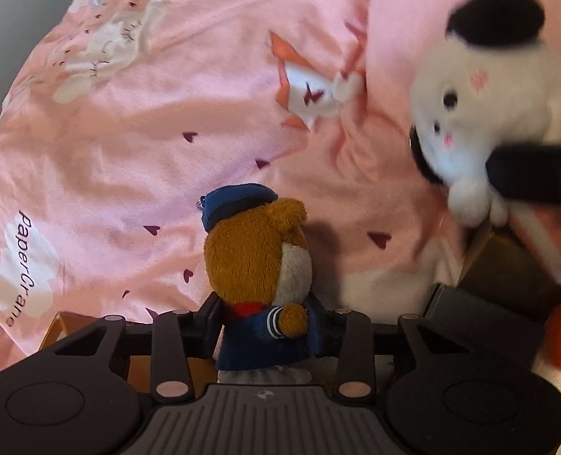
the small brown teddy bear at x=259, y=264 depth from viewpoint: 13.2 cm
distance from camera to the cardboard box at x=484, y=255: 12.0 cm
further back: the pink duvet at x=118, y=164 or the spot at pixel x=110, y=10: The spot at pixel x=110, y=10
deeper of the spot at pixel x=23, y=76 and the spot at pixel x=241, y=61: The spot at pixel x=23, y=76
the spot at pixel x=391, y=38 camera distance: 16.8 cm
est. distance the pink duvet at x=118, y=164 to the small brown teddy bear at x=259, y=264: 18.8 cm
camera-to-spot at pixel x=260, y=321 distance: 12.8 cm
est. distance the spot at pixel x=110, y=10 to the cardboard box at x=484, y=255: 58.8 cm
